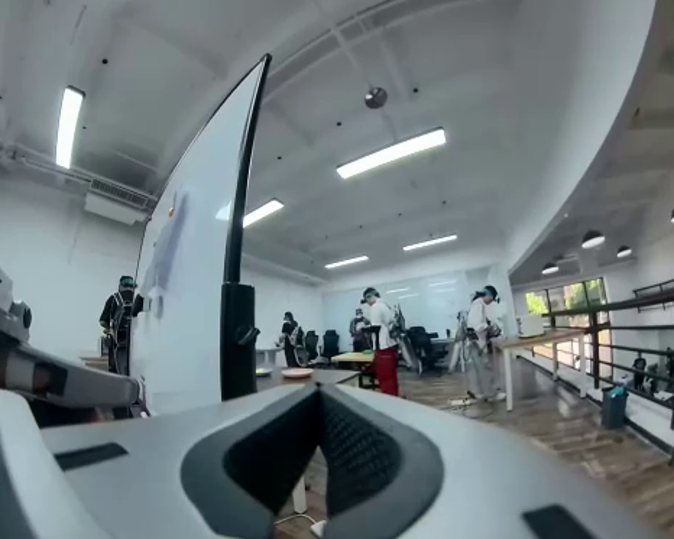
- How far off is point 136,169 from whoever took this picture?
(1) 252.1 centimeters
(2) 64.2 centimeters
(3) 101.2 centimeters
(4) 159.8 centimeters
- (1)
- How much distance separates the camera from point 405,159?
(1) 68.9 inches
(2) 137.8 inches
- (2)
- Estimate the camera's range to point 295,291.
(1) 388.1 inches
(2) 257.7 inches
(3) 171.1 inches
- (2)
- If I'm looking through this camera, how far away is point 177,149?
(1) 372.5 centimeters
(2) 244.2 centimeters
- (2)
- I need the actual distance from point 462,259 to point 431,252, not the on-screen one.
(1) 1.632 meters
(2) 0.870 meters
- (2)
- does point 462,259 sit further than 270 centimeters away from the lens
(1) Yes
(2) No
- (1)
